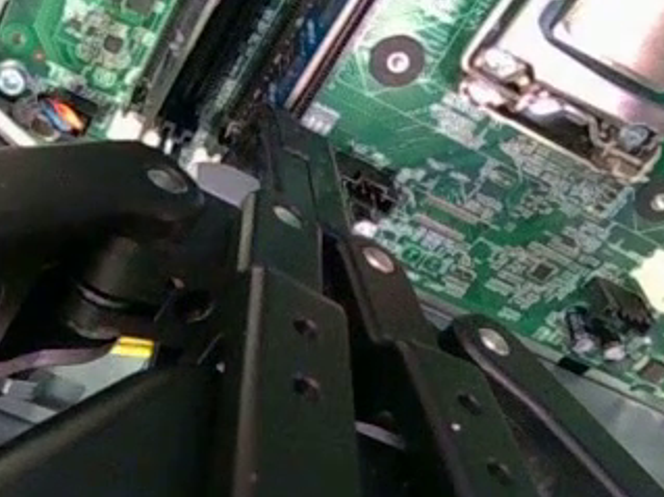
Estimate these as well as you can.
Operator: How far is pixel (x=198, y=250) from me, looking through this camera? Reply in plain English.
Robot: 4.6 inches, roughly.
Operator: Of pixel (x=400, y=34) and the motherboard at (x=556, y=200), which one is farther from the camera? Reply in plain English.
Robot: The motherboard at (x=556, y=200), by depth.
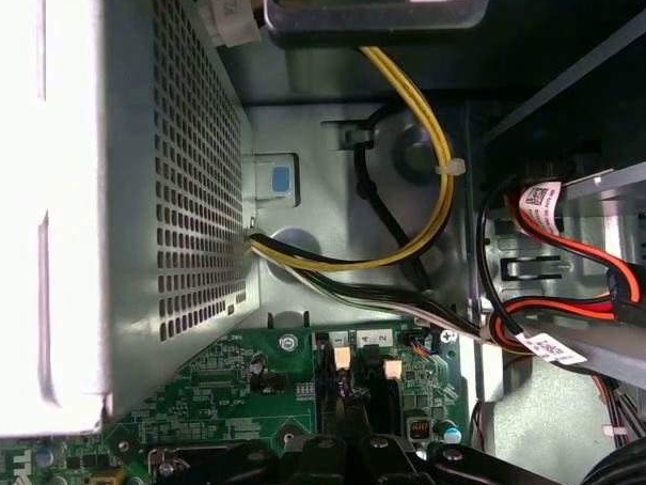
Operator: How far is the perforated metal cage at (x=43, y=200) from me, looking through this camera? Reply in plain English.
Robot: 2.1 inches, roughly.
Operator: Of pixel (x=630, y=417) and pixel (x=459, y=236), which one is farther from the camera? Reply in plain English.
Robot: Pixel (x=459, y=236), by depth.
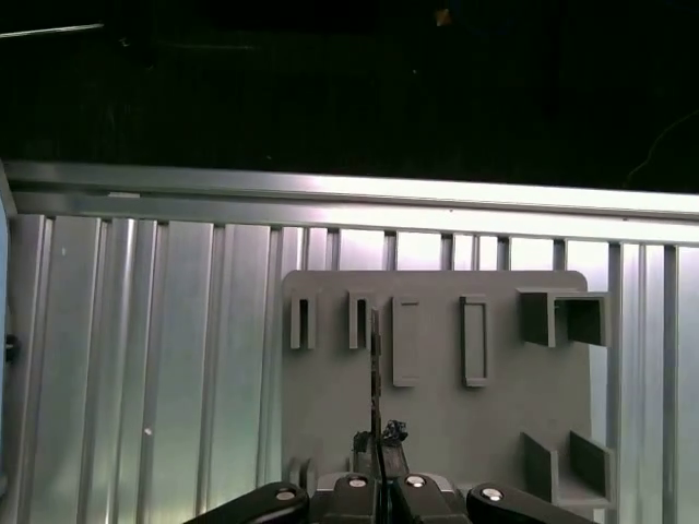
Operator: How far is the plate at (x=437, y=437) from me, looking through this camera? Reply in plain English.
Robot: 11.3 inches, roughly.
Operator: Of pixel (x=197, y=200) and pixel (x=84, y=83), which one is farther from the camera? Reply in plain English.
Robot: Pixel (x=84, y=83), by depth.
